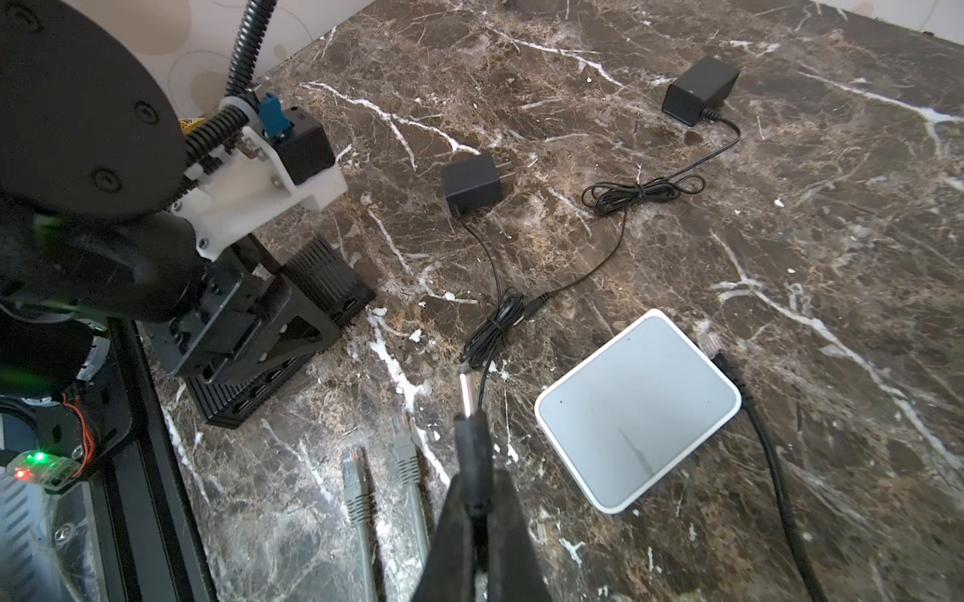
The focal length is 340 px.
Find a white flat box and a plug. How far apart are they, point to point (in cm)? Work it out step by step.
White flat box: at (636, 412), depth ≈ 19.5 cm
Plug: at (472, 443), depth ≈ 7.5 cm
Gap across the image ≈ 9.7 cm
Depth gap = 19.5 - 7.5 = 12.0 cm
Straight-line distance = √(gap across the image² + depth gap²) = √(9.7² + 12.0²) = 15.4 cm
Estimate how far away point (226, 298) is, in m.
0.174
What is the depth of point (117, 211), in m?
0.102
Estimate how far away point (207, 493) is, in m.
0.239
